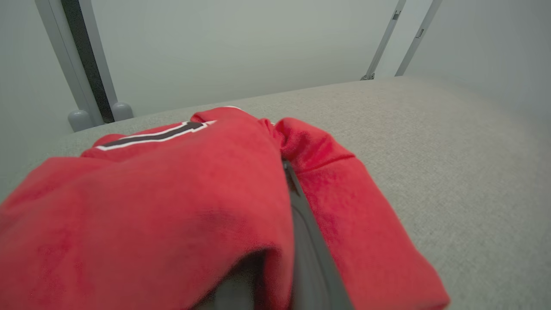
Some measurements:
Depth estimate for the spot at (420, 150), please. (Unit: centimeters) About 28.1 centimeters
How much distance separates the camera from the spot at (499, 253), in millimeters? About 176 millimeters
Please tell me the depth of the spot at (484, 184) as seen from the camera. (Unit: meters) About 0.246 meters
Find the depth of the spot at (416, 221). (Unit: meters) About 0.187 meters
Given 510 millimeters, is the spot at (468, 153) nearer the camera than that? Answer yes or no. Yes
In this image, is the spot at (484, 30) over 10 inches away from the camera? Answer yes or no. Yes
